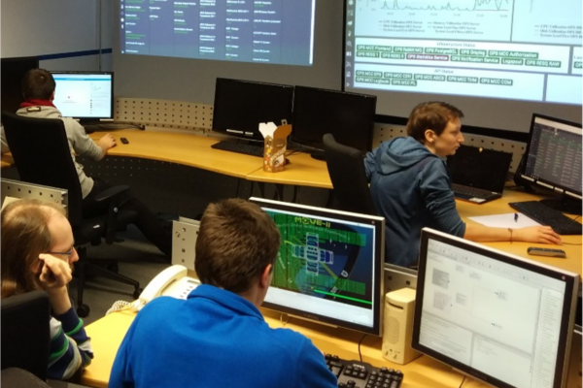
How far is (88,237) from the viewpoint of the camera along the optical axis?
13.0 ft

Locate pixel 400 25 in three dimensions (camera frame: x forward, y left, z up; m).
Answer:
(4.53, -0.65, 1.01)

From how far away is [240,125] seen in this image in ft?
15.7

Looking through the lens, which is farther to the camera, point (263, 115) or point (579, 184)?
point (263, 115)

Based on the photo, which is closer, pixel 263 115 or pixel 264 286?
pixel 264 286

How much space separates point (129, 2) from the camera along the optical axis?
5227mm

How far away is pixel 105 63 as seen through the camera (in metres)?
5.70

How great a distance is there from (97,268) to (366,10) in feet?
7.24

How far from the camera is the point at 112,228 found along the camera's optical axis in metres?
4.04

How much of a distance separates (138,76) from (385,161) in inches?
107

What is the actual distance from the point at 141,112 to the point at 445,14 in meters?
2.11

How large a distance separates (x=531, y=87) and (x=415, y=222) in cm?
152

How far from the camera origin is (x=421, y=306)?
2031 millimetres

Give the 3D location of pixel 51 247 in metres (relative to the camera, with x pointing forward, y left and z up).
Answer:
(1.96, 0.62, -0.14)

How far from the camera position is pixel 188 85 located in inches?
208

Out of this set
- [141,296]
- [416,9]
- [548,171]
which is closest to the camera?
[141,296]

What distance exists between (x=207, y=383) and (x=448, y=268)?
2.50ft

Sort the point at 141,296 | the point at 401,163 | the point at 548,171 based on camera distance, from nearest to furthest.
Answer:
the point at 141,296, the point at 401,163, the point at 548,171

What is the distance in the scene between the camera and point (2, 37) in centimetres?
483

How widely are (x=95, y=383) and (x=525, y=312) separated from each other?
1102mm

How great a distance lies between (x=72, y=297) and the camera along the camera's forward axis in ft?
13.7

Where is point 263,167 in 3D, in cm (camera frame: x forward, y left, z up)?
(422, 15, 15)
